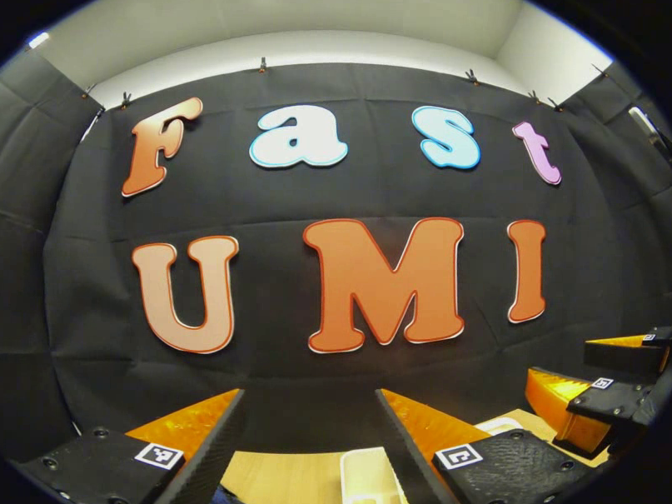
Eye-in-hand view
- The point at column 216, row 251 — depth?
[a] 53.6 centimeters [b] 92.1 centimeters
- [a] 53.6 centimeters
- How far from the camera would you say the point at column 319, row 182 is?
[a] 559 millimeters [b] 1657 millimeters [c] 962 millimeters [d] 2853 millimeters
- [a] 559 millimeters
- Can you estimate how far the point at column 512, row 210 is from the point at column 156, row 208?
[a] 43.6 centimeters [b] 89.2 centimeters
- [b] 89.2 centimeters
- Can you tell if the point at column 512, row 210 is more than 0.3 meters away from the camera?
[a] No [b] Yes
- [b] Yes
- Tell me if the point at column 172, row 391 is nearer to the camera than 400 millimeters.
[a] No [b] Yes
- [a] No
